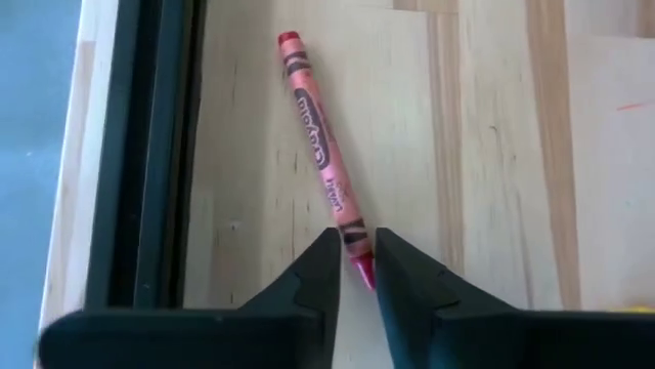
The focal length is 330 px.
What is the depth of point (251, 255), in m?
0.108
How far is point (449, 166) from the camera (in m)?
0.113
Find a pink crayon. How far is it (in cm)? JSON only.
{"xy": [331, 165], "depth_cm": 10.6}
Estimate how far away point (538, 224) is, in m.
0.113
